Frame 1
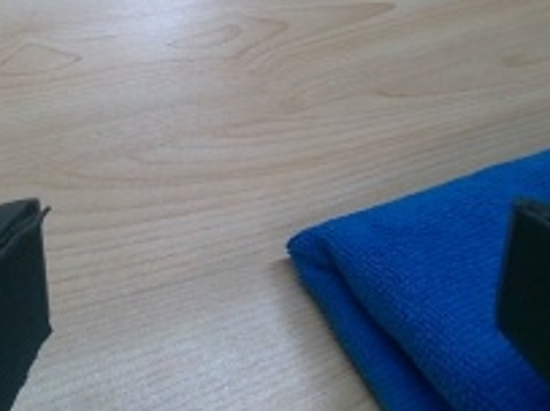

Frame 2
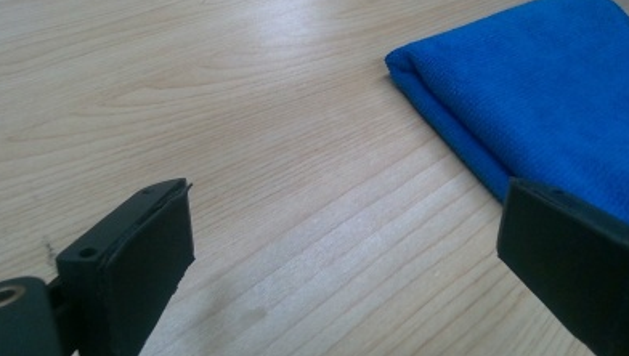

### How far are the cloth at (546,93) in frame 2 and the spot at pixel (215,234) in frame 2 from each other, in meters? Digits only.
0.17

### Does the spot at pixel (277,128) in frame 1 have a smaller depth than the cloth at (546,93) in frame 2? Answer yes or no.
No.

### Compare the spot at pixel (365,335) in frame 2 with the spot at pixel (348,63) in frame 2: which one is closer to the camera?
spot at pixel (365,335) in frame 2

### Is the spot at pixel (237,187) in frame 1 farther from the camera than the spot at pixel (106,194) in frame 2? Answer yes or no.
Yes.

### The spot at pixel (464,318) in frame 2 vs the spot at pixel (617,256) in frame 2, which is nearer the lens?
spot at pixel (617,256) in frame 2

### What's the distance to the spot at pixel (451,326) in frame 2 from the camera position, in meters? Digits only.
0.13

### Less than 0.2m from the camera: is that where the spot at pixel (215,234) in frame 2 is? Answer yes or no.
Yes.

